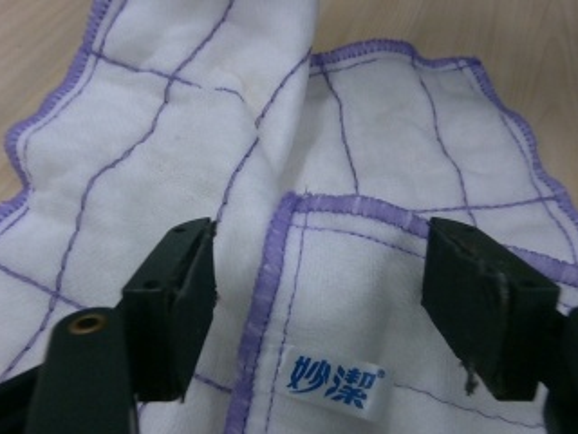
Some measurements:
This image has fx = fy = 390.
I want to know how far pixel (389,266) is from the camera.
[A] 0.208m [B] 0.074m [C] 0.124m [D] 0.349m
C
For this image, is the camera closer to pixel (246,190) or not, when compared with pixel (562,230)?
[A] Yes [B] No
A
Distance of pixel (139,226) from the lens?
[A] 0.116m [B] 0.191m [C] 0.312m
A
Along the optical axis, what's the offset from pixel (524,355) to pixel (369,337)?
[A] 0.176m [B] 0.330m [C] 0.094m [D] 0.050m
D
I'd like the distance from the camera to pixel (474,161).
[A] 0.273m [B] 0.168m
B
